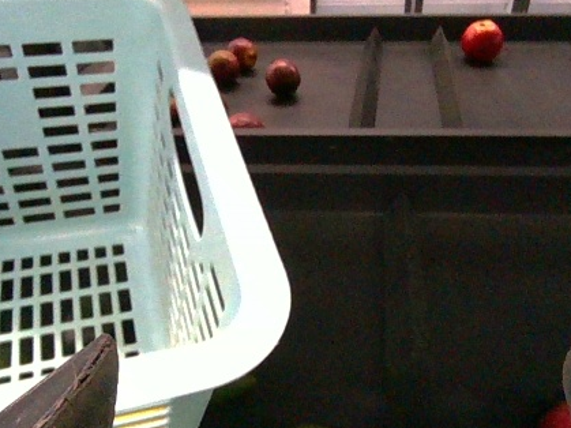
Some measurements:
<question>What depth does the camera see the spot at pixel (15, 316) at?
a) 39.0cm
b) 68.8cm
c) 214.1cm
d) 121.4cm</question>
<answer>a) 39.0cm</answer>
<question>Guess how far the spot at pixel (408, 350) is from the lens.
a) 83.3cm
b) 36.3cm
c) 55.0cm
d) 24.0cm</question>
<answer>c) 55.0cm</answer>
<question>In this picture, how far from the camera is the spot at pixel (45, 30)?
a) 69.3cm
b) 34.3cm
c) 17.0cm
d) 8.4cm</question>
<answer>b) 34.3cm</answer>
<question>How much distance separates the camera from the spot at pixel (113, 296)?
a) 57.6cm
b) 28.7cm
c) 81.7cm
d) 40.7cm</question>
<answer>d) 40.7cm</answer>
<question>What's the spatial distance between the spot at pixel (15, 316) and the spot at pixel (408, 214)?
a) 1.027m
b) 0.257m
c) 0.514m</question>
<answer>c) 0.514m</answer>
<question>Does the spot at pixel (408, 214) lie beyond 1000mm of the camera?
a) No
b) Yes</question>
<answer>a) No</answer>
